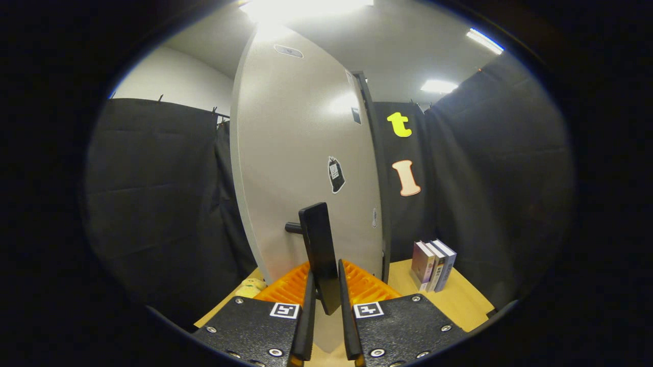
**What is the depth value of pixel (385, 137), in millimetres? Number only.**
1403

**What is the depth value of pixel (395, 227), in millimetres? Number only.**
1280

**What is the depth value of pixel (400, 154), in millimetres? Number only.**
1366

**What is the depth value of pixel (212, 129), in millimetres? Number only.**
1051

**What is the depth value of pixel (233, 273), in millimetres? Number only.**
864

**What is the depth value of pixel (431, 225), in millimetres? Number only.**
1218

